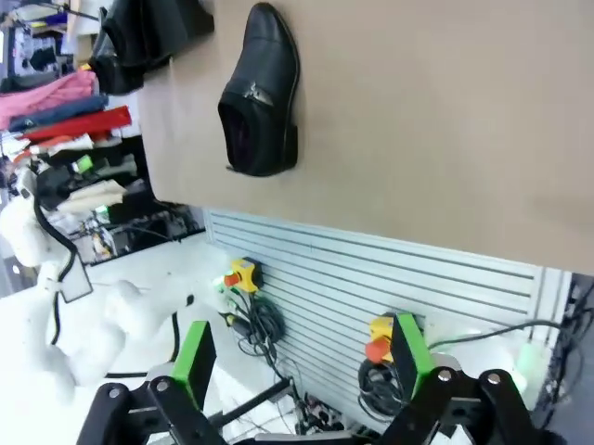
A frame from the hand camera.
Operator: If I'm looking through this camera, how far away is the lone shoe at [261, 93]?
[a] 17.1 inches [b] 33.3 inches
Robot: a
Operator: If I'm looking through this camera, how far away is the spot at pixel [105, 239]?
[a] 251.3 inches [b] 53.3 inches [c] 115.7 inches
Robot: c
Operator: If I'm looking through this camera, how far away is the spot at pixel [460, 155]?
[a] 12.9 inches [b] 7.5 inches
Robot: a
